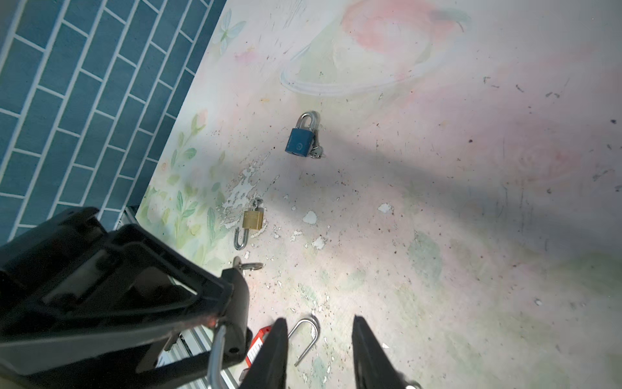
the spot at 417,155 vs the key seen at 250,266 nearer camera: spot at 417,155
the spot at 365,319 vs the blue padlock seen at 298,143 nearer camera: spot at 365,319
the spot at 432,206 vs the spot at 308,266 nearer camera: spot at 432,206
the spot at 313,294 vs the spot at 92,374 nearer camera: spot at 92,374
camera range to the spot at 110,325 (cm): 9.1
